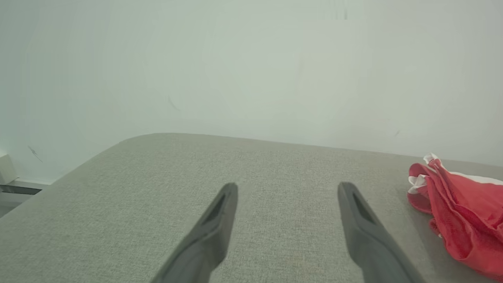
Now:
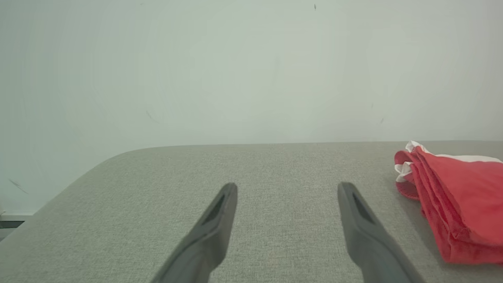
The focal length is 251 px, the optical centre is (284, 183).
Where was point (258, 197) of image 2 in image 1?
[274, 191]
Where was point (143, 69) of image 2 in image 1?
[172, 56]
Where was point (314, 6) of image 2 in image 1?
[345, 15]
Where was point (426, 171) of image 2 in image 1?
[439, 186]
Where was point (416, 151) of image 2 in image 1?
[434, 162]
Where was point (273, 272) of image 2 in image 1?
[284, 263]
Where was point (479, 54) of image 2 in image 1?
[500, 81]
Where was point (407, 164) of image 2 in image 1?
[422, 177]
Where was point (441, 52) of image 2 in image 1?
[464, 74]
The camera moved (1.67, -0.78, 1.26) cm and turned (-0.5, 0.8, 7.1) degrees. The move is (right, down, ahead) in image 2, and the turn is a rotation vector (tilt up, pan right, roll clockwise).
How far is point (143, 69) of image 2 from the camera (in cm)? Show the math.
In image 1: (172, 56)
Lens distortion: small
With the camera's turn undone = (172, 56) rotated by (0.5, -0.8, -7.1) degrees = (152, 68)
Parallax in x = 152 − 143 = 9 px, too small to triangulate
Estimated depth ≈ 57.6 cm
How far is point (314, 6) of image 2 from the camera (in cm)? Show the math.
In image 1: (345, 15)
Lens distortion: small
With the camera's turn undone = (345, 15) rotated by (0.5, -0.8, -7.1) degrees = (320, 6)
Parallax in x = 320 − 314 = 6 px, too small to triangulate
Estimated depth ≈ 53.8 cm
